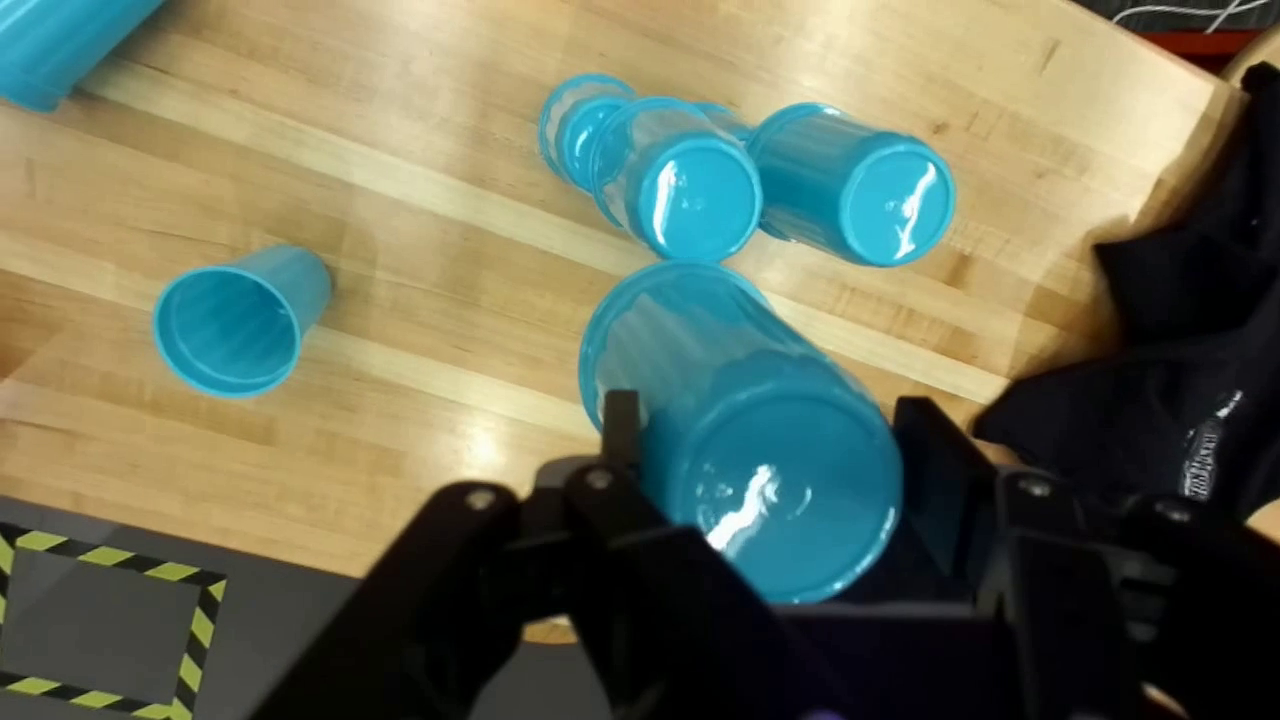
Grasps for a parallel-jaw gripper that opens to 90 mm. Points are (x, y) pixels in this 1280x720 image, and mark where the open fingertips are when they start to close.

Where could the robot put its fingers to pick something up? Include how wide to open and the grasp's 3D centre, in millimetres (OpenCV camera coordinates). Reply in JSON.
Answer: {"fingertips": [[188, 256], [300, 379]], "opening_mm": 90, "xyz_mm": [-228, -23, 424]}

